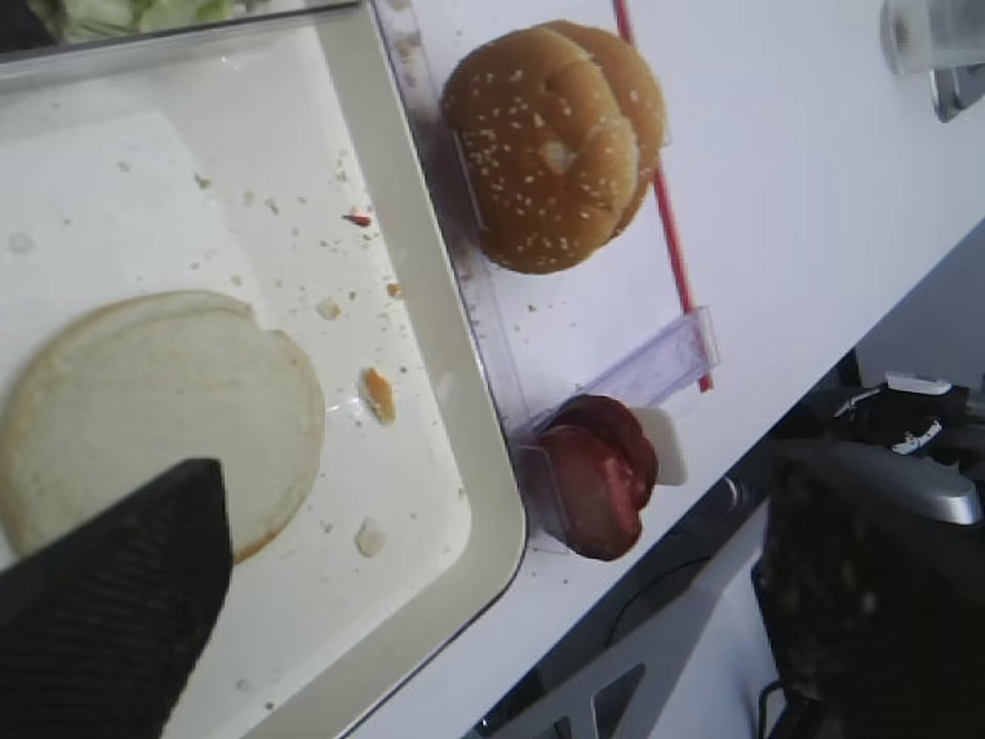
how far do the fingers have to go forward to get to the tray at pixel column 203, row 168 5.7 inches
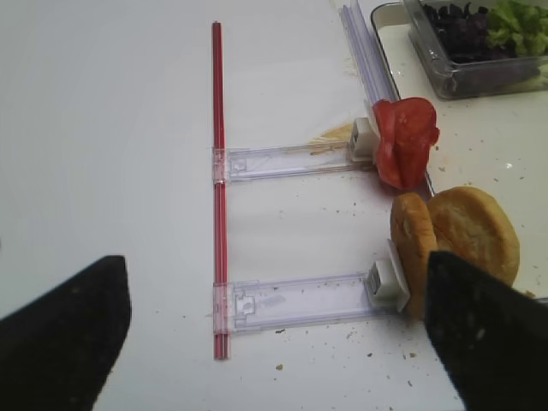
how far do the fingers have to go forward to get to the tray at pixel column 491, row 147 11.3 inches
